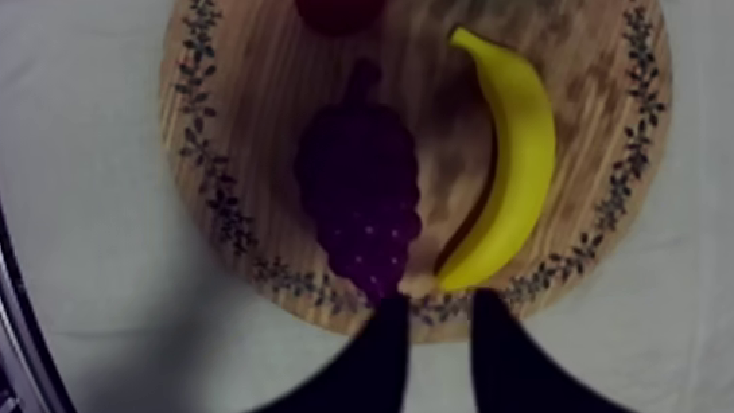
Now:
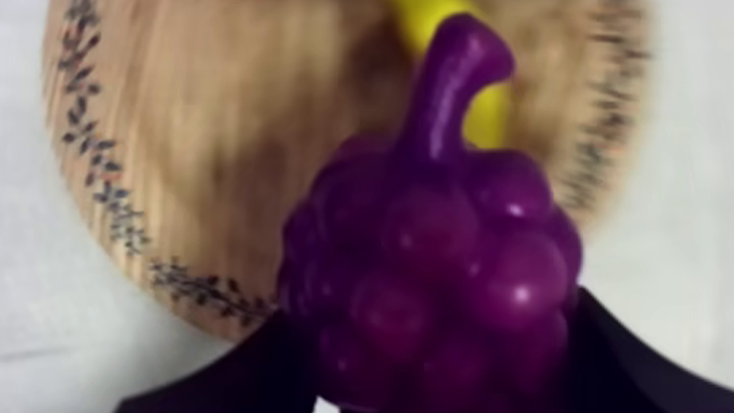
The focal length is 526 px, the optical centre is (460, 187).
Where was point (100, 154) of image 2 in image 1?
[214, 168]
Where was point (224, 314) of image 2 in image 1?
[315, 302]
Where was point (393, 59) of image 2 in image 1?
[468, 104]
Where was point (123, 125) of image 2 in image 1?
[235, 148]
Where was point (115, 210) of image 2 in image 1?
[225, 216]
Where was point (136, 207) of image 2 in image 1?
[245, 214]
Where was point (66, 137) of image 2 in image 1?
[182, 153]
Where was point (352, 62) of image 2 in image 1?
[435, 104]
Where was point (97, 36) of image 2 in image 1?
[213, 68]
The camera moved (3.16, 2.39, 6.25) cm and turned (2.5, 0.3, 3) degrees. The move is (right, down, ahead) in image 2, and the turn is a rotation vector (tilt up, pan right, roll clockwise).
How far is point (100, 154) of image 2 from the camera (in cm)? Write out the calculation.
Match in image 1: (214, 168)
Lens distortion: too large to triangulate
Depth ≈ 20.2 cm
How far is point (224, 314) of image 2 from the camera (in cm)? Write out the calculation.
Match in image 1: (315, 302)
Lens distortion: too large to triangulate
Depth ≈ 23.0 cm
